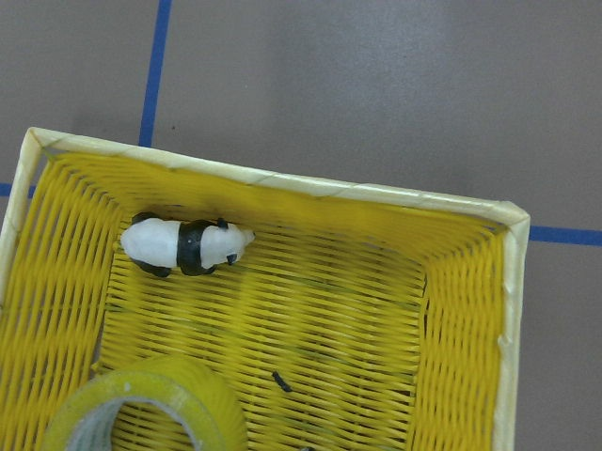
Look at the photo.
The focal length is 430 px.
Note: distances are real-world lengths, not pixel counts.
distance from the point at (92, 294) to the point at (401, 397)	21.6 centimetres
the point at (345, 270) distance from viewpoint	29.0 centimetres
real distance the point at (369, 412) to the point at (92, 62)	32.6 centimetres
viewer distance to the point at (92, 62)	33.6 centimetres
camera range to the point at (369, 412)	27.6 centimetres
the point at (477, 57) camera distance	30.6 centimetres
